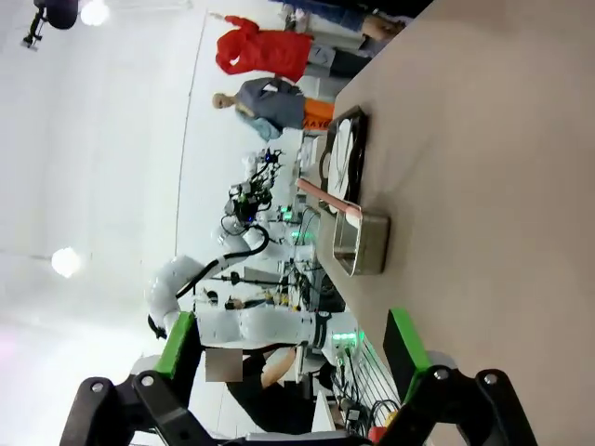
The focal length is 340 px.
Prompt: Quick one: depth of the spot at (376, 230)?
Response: roughly 56.0 cm

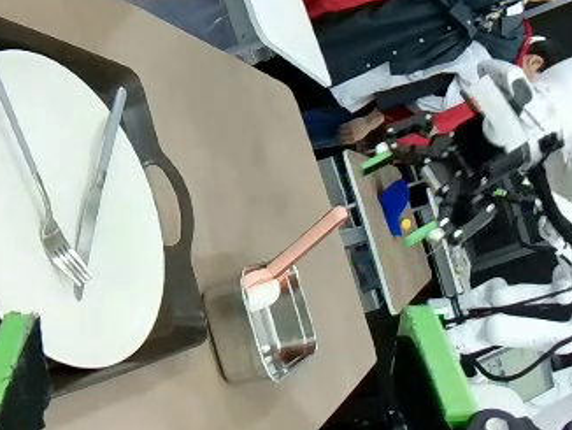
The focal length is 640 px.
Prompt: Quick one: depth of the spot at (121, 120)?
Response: roughly 59.0 cm

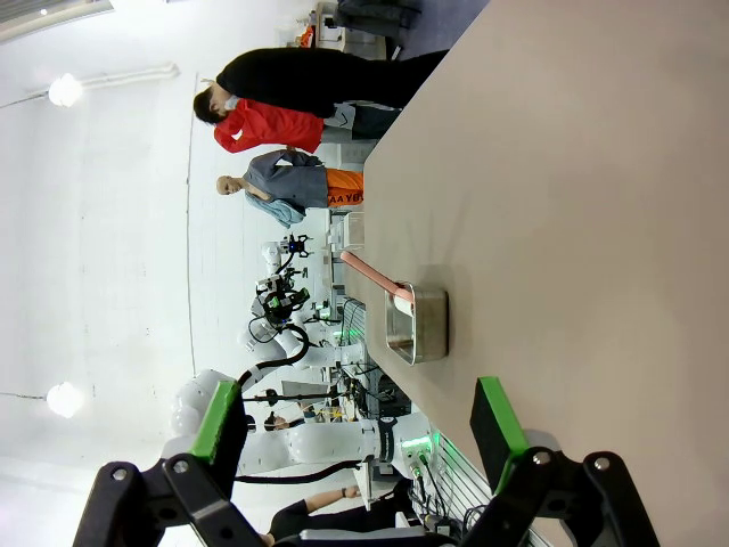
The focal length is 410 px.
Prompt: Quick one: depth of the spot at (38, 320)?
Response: roughly 365.2 cm

